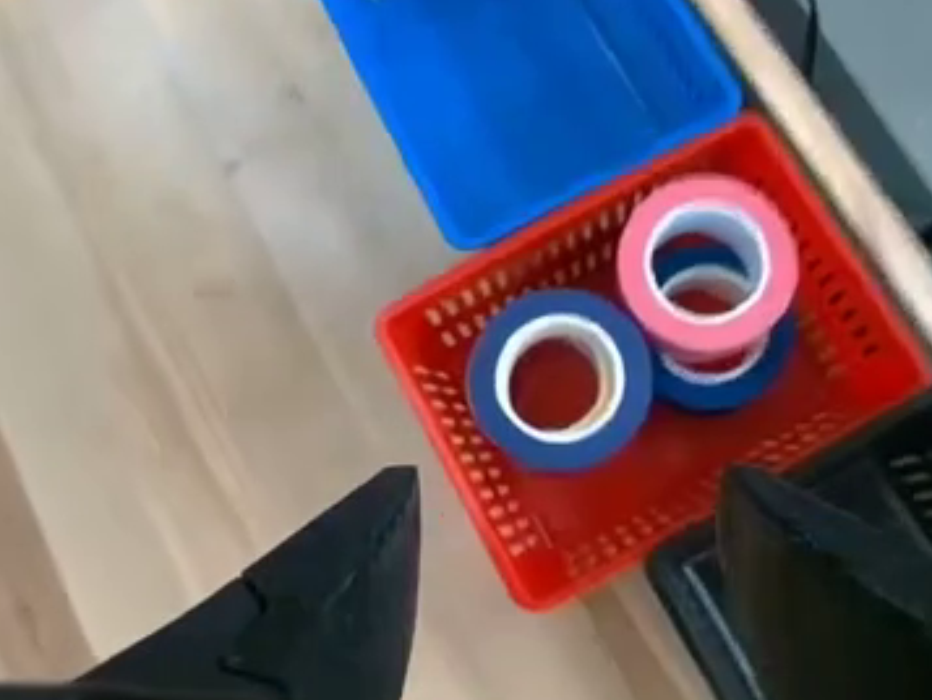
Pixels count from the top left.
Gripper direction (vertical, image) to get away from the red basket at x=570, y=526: up.
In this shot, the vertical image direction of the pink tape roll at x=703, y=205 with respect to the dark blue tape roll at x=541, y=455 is up.
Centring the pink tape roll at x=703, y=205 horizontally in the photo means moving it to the left.
